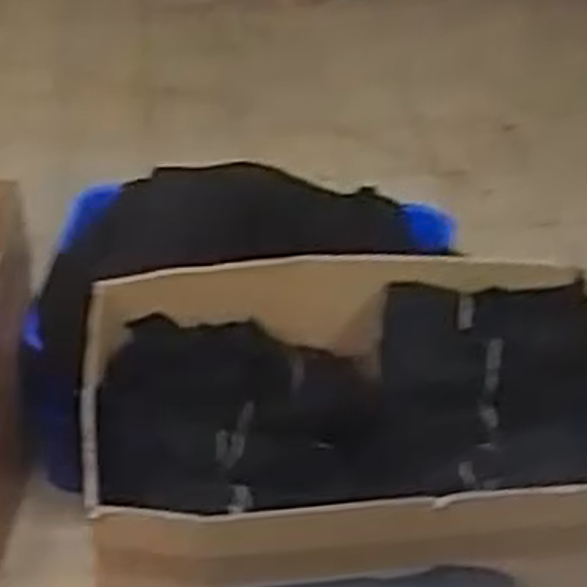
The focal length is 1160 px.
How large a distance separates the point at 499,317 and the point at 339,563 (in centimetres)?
38.3

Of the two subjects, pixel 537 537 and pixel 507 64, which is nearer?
pixel 537 537

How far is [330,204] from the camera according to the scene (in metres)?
1.73

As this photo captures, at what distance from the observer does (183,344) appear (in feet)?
4.58

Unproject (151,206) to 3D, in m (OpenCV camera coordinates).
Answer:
(-0.221, -0.136, 1.793)

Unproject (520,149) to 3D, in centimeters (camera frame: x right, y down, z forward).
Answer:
(42.4, -27.0, 228.2)

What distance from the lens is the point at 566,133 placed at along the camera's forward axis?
2.26m

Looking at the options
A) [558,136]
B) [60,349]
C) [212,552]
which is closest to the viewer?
[212,552]

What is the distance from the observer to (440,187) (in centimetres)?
214.5

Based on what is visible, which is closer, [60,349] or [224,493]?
[224,493]

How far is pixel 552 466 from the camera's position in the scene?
1220 mm

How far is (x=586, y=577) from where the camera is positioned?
1.21m

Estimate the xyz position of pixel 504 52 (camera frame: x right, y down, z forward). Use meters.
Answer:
(0.408, -0.473, 2.379)

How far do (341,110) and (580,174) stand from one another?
0.53 metres

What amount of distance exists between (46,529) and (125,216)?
1.626 feet

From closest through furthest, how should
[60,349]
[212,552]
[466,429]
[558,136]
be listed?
1. [212,552]
2. [466,429]
3. [60,349]
4. [558,136]

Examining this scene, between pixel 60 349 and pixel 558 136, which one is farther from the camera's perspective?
pixel 558 136

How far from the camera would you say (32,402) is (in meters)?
1.67

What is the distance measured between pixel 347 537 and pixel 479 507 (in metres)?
0.13

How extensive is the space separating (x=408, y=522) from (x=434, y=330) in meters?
0.34

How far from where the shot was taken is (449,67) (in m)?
2.42

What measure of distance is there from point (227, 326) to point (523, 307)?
0.35m

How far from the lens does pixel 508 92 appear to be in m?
2.33
